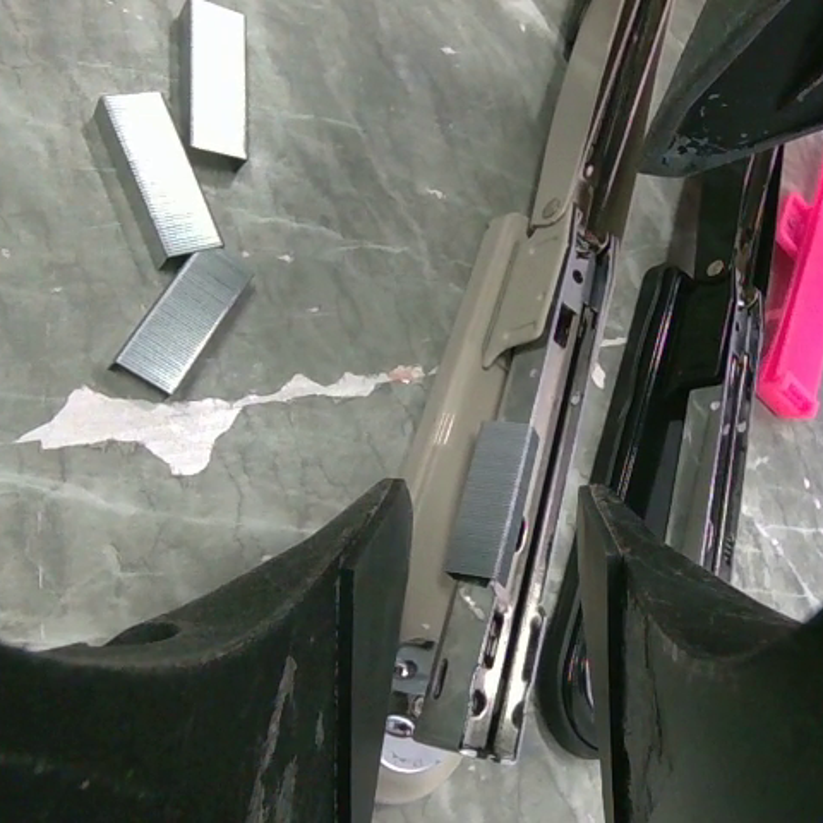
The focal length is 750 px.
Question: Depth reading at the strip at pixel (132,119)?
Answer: Roughly 14.9 cm

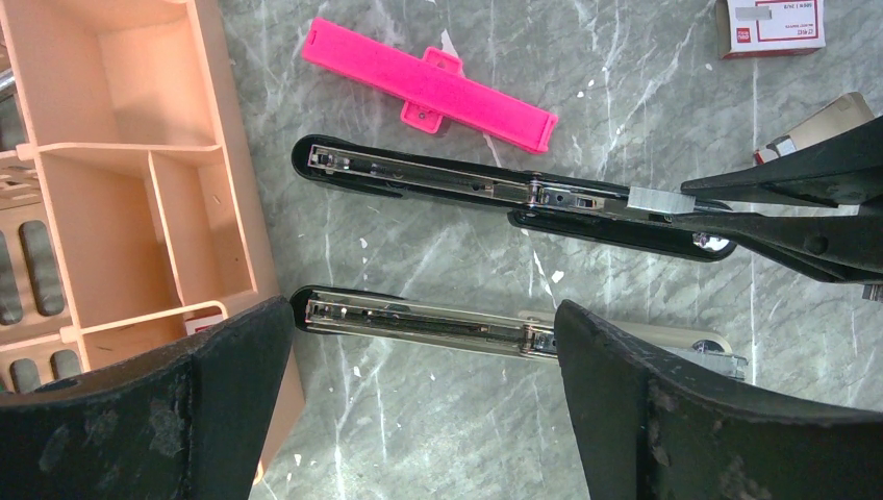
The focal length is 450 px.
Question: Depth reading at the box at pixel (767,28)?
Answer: Roughly 29.5 cm

